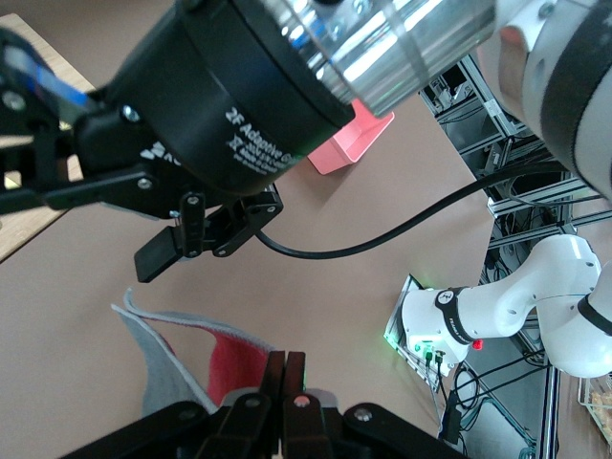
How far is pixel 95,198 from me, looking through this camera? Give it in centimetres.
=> 18.7 centimetres
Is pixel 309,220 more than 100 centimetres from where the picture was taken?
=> no
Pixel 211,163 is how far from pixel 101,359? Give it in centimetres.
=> 45.2 centimetres
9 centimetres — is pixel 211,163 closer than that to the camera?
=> no
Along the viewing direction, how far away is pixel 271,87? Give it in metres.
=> 0.153 metres
